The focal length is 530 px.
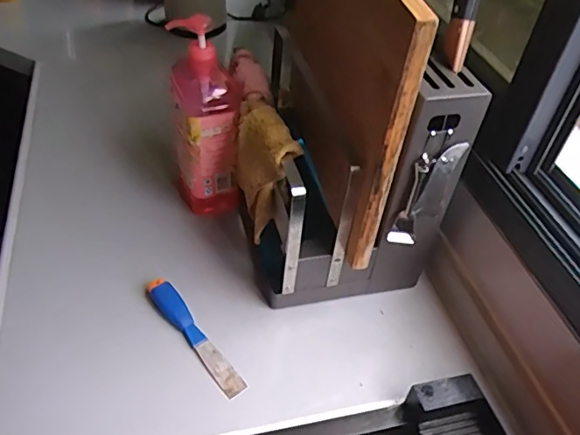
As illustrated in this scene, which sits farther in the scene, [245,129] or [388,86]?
[245,129]

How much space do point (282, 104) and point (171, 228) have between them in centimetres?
53.2

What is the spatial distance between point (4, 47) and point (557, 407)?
56.29 inches

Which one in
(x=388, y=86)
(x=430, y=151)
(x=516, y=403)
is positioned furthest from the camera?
(x=516, y=403)

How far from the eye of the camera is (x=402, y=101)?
0.462m

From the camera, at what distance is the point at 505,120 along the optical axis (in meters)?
0.616

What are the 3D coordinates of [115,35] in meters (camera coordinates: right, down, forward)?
(-0.449, -0.469, 1.348)

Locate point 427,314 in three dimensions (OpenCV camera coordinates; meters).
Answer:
(0.184, 0.130, 0.708)

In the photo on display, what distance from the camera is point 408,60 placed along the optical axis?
433 millimetres

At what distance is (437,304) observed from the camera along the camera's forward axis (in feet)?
2.318

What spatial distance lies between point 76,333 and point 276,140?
0.977 meters

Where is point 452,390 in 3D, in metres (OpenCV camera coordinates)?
(0.181, 0.193, 0.586)

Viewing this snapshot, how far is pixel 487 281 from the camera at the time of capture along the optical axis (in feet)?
2.263

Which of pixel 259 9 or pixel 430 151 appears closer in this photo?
pixel 430 151

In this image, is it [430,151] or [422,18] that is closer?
[422,18]

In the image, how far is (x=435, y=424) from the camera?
58.1cm

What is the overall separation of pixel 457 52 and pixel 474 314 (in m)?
0.335

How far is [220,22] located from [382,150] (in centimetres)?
87.4

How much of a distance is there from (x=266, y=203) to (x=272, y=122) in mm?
98

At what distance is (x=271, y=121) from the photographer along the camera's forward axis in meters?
0.616

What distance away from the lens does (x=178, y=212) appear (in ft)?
4.159

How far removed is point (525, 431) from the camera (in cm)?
61.2

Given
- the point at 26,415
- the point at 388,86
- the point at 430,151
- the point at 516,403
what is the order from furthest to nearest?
the point at 26,415 → the point at 516,403 → the point at 430,151 → the point at 388,86
